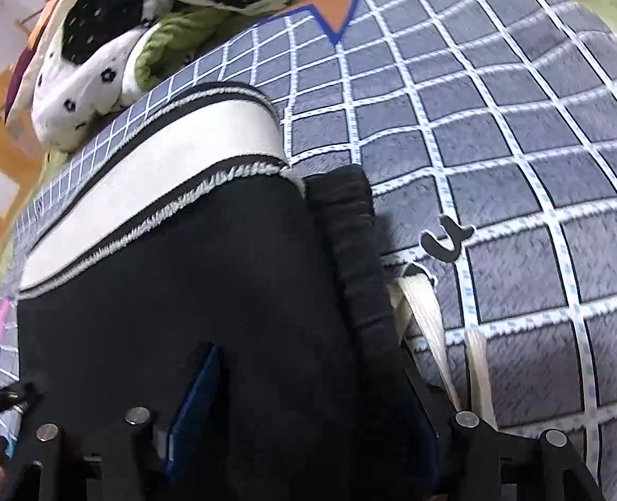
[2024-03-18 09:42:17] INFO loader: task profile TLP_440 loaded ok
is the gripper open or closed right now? it looks open
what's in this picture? a black piece of fabric with a white stripe and cream cords lies on a grey-blue checked cloth, with some patterned fabric bunched up behind it and gripper parts along the bottom edge.
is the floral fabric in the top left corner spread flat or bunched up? it's bunched up in a loose pile.
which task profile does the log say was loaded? the log says task profile TLP_440 was loaded.
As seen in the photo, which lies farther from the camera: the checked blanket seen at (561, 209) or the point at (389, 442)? checked blanket seen at (561, 209)
